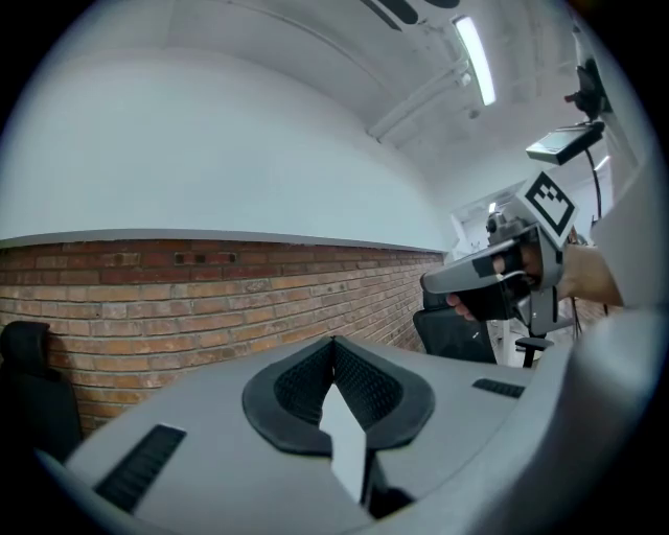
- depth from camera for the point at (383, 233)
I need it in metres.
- 1.005 metres
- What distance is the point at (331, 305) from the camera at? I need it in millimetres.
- 778 millimetres
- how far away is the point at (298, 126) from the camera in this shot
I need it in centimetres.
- 75.9 centimetres
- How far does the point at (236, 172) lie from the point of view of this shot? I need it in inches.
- 18.7 inches
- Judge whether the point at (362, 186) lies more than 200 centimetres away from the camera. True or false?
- False
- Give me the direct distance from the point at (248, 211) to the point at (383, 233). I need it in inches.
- 31.9 inches
